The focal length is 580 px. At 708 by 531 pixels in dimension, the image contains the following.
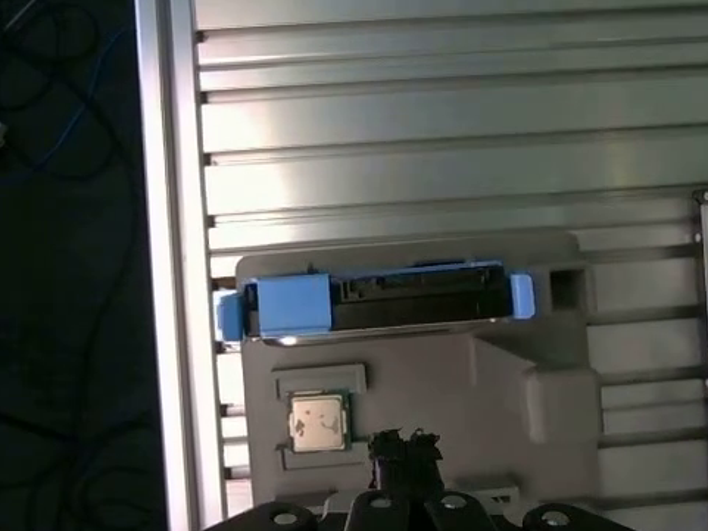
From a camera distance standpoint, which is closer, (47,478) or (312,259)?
(312,259)

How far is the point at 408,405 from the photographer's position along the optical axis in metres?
0.363

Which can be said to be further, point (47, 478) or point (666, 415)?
point (47, 478)

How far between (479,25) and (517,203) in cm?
11.8

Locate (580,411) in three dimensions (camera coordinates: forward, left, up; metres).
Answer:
(0.226, -0.088, -0.057)

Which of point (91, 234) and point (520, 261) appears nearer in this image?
point (520, 261)

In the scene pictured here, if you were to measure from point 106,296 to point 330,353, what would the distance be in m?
0.940

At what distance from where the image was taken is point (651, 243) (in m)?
0.374

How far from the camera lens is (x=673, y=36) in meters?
0.374

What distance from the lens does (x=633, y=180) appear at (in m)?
0.374

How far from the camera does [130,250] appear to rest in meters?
1.171

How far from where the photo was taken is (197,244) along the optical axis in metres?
0.367

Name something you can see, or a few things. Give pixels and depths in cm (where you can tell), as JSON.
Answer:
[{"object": "disk", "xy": [393, 305], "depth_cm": 21.5}, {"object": "grey fixture", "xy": [508, 391]}, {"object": "processor chip", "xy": [318, 421], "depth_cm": 34.9}]

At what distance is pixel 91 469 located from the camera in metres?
1.175

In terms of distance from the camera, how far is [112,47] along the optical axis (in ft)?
3.838

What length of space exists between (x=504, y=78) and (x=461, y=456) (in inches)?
9.52

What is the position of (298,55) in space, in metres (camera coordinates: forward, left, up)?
(0.369, 0.036, 0.135)

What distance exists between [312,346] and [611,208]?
0.211m
